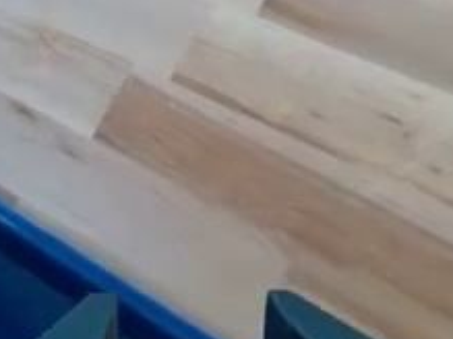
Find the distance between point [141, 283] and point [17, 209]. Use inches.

3.1 inches.

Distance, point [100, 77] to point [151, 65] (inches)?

1.1 inches.

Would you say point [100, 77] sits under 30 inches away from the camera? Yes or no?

Yes.

